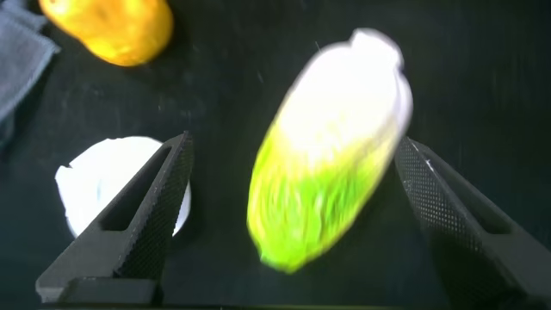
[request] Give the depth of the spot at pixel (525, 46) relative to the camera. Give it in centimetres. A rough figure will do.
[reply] Roughly 21 cm.
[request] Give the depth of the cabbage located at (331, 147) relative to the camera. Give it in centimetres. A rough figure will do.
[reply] Roughly 18 cm.
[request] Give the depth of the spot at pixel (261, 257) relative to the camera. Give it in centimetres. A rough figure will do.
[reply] Roughly 25 cm.
